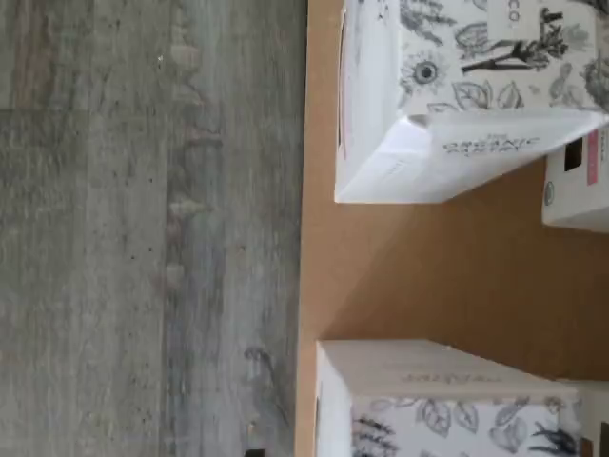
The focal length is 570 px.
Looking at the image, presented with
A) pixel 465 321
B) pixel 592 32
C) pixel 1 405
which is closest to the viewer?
pixel 592 32

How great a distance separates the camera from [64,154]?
0.401m

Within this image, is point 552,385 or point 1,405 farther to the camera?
point 1,405

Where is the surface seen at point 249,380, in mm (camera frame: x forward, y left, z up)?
(401, 44, -99)

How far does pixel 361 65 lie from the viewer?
23.1 centimetres

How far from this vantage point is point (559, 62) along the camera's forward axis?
0.160 m

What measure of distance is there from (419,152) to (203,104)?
0.843 ft

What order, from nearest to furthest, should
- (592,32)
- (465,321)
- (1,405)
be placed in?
1. (592,32)
2. (465,321)
3. (1,405)

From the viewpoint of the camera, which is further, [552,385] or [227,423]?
[227,423]

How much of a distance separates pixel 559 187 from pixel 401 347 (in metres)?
0.133

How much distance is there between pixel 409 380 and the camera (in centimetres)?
17.4

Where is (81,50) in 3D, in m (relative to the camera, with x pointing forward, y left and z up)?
(0.408, 0.163, 0.132)

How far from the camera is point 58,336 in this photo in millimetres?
392

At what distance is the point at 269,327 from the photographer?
1.329ft

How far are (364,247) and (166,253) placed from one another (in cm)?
14.7

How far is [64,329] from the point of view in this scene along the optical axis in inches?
15.44

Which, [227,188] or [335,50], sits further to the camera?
[227,188]

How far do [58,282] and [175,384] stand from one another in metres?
0.106

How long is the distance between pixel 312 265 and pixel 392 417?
19.1cm

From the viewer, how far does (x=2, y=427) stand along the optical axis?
1.262 feet

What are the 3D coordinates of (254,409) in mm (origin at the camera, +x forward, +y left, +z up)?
(400, 41, -119)

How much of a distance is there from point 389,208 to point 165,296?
169 mm

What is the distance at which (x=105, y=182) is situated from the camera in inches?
15.82
